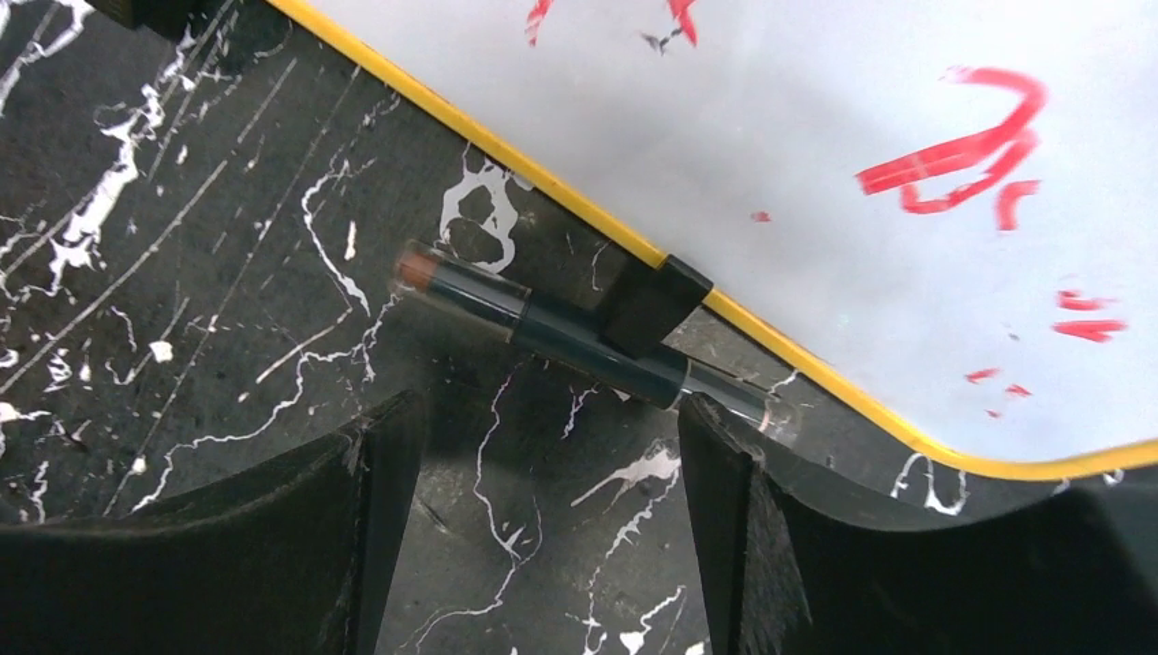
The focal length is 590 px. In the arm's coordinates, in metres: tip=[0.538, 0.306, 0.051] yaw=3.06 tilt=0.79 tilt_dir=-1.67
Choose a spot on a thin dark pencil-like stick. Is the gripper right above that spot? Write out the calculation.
Thin dark pencil-like stick: pixel (587, 341)
Going straight down, the gripper lands at: (550, 384)
Offset right in the image ~ 0.011 m
Offset up in the image ~ 0.015 m
Image right, in the arm's axes = (cos(yaw), sin(yaw)) = (cos(3.06), sin(3.06)) = (-0.997, 0.082)
Image up, in the arm's axes = (-sin(yaw), cos(yaw)) = (-0.082, -0.997)
Move = offset right * image right + offset up * image up = 0.011 * (-0.997, 0.082) + 0.015 * (-0.082, -0.997) = (-0.012, -0.014) m
New position = tip + move = (0.538, 0.306) + (-0.012, -0.014) = (0.526, 0.292) m
Distance to move = sqrt((-0.012)**2 + (-0.014)**2) = 0.018 m
Lined up (within 0.02 m)? 0.018 < 0.02, so yes
